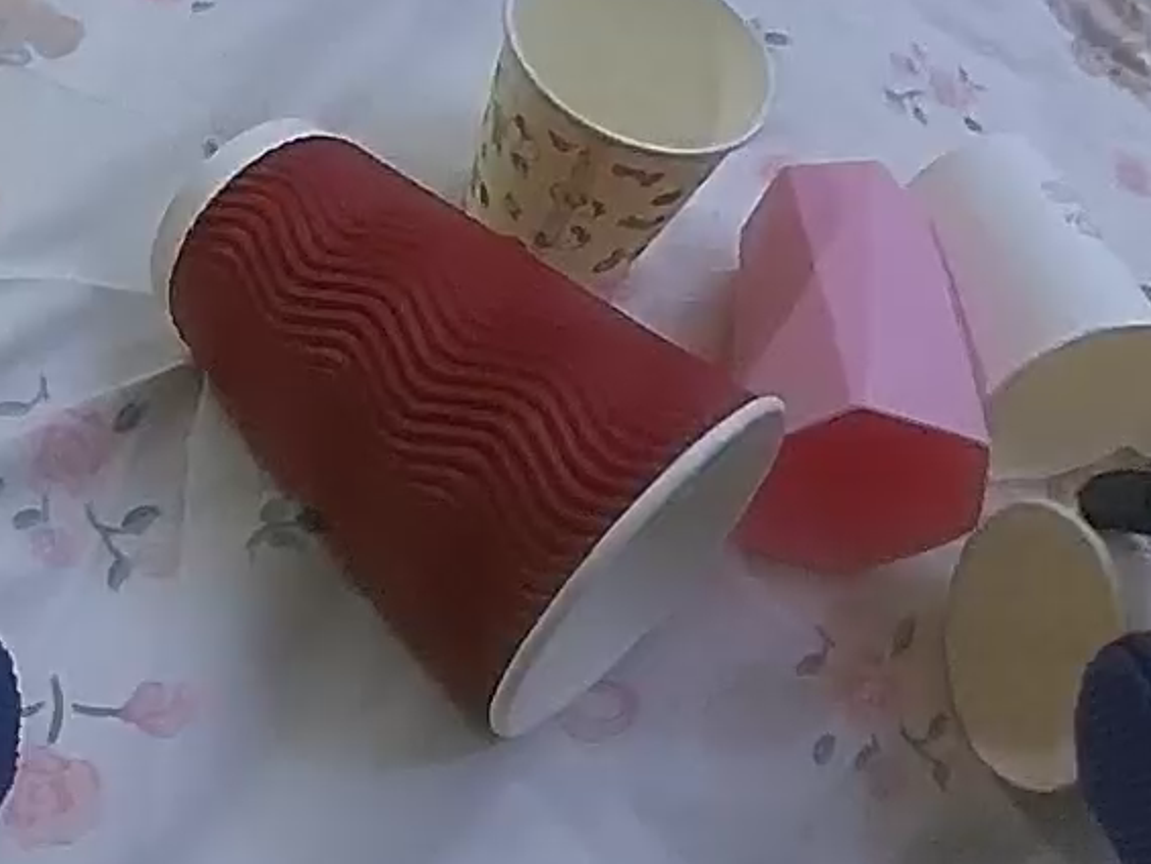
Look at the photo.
Which side of the photo, top or bottom, should a crop start from so that the patterned cup located at (632, 84) disappears before the red ribbed cup located at (518, 471)?
A) bottom
B) top
Answer:
B) top
If someone viewed this photo upside down, would the red ribbed cup located at (518, 471) look lower than the patterned cup located at (632, 84) to them?
A) no
B) yes
Answer:
A) no
